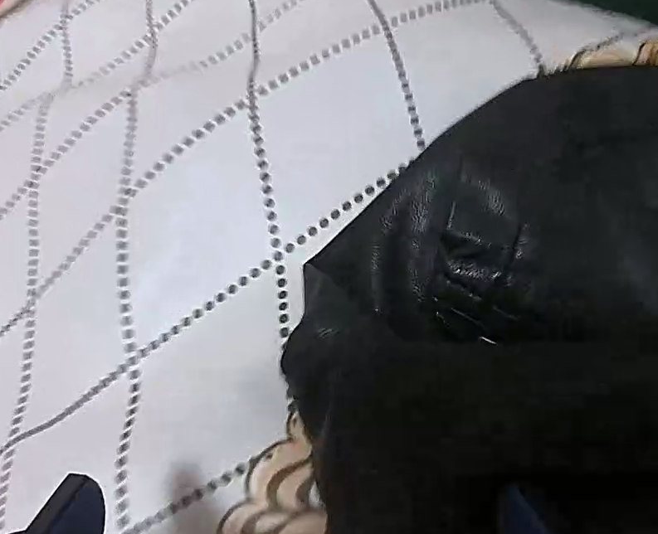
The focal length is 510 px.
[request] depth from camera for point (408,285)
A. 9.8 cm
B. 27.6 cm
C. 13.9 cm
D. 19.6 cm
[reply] C
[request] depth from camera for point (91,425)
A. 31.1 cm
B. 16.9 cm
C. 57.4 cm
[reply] B
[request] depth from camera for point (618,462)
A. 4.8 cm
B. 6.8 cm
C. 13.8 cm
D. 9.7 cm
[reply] D
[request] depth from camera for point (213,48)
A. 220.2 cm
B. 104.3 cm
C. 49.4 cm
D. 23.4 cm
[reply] D
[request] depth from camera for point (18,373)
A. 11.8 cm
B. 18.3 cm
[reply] B
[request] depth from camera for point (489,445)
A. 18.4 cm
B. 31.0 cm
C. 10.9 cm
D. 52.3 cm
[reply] C
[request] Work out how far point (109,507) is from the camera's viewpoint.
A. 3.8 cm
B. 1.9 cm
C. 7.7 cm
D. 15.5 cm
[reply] D
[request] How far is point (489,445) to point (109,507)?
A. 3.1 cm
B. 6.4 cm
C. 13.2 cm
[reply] C
